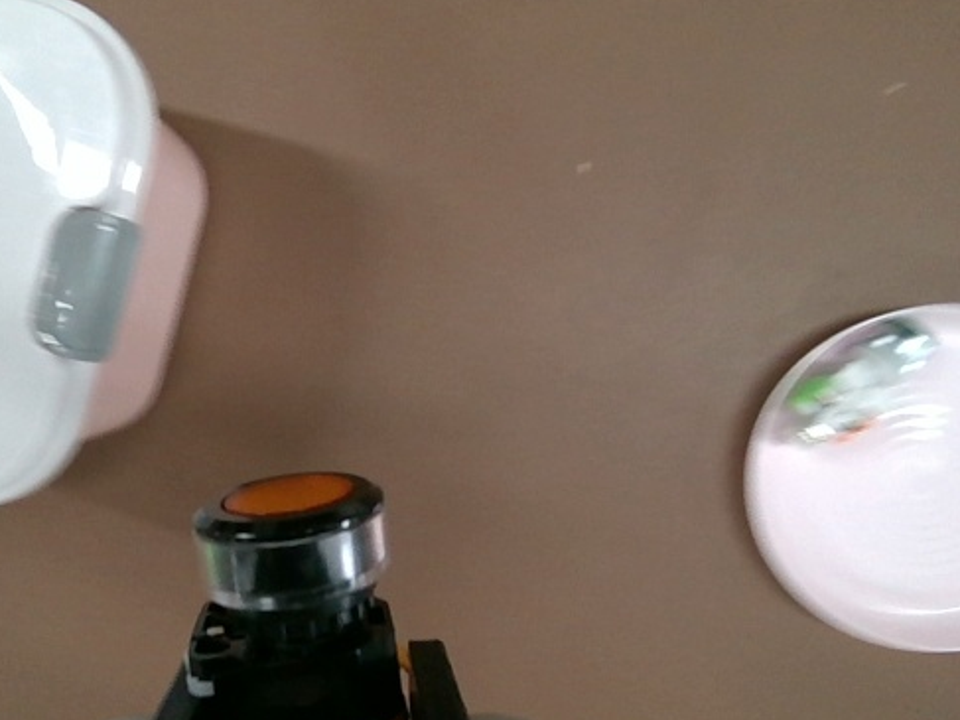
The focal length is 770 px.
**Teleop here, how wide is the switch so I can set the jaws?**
3.3 centimetres

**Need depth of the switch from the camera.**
12.7 centimetres

